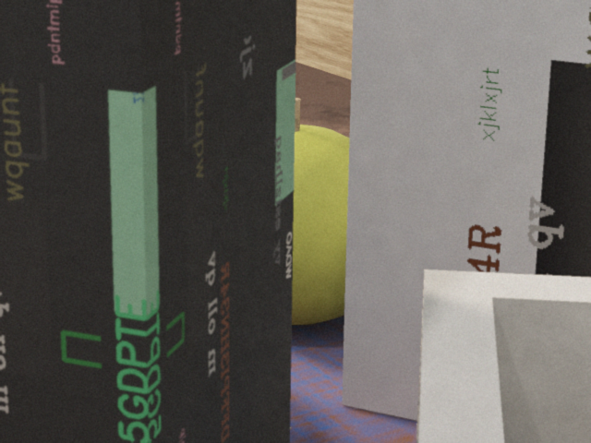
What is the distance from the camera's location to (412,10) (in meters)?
0.37

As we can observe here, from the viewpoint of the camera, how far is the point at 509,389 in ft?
0.97

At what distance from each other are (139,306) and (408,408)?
0.573 feet

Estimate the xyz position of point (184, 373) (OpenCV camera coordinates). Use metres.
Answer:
(-0.020, 0.027, 0.259)

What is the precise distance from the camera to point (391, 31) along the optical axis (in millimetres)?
370

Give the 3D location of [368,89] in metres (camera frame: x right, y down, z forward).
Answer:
(0.019, -0.034, 0.377)

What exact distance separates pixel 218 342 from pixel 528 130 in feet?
0.41

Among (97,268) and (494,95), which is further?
(494,95)

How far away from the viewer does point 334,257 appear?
43.3 centimetres

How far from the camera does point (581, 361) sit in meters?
0.29

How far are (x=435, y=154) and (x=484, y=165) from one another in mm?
13

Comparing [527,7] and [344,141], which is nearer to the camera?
[527,7]

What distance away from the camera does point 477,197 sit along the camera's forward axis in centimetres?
37.4

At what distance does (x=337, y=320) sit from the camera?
1.534 ft

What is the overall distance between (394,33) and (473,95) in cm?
2.5

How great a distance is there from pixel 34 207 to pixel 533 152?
0.528ft

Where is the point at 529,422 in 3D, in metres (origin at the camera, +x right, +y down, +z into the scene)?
(0.048, 0.041, 0.298)

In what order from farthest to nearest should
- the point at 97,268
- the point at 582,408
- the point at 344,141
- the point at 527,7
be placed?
the point at 344,141
the point at 527,7
the point at 582,408
the point at 97,268

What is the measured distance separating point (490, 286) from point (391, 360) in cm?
10.7

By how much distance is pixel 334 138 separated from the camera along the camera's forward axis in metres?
0.45

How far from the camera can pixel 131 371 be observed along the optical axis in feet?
0.80

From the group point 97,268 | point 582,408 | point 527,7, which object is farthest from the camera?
point 527,7
